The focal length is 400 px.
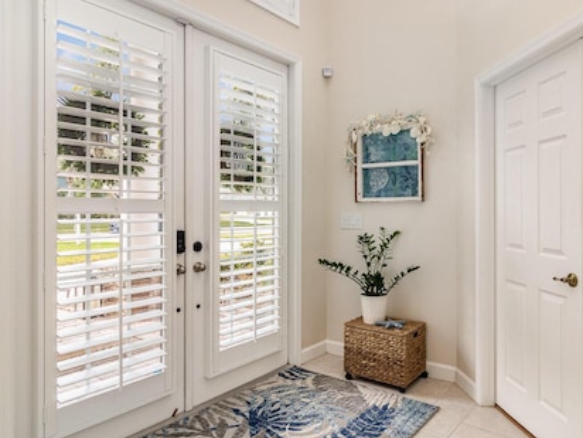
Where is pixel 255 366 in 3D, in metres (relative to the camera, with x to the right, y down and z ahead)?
(-0.24, 1.06, 2.94)

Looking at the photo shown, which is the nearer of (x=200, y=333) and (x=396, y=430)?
(x=396, y=430)

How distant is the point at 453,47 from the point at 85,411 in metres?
3.09

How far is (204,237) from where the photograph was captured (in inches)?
103

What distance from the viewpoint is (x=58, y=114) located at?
2024mm

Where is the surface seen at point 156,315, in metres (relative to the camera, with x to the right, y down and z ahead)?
(-0.73, 0.53, 2.35)

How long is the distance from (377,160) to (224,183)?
3.89 feet

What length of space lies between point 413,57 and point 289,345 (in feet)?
7.92

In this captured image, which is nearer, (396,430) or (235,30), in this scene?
(396,430)

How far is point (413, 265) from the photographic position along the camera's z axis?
2914mm

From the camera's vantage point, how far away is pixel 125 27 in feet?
7.30

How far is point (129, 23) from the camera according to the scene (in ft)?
7.36

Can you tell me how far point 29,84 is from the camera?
195 centimetres

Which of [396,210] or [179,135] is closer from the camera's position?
[179,135]

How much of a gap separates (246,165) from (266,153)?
219mm

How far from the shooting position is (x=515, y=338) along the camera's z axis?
7.16 feet

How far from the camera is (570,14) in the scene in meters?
1.61

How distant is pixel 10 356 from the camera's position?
186 centimetres

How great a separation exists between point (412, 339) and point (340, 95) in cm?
203

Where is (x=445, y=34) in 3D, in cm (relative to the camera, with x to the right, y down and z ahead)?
(111, -133, 272)

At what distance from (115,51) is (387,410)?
2.52m
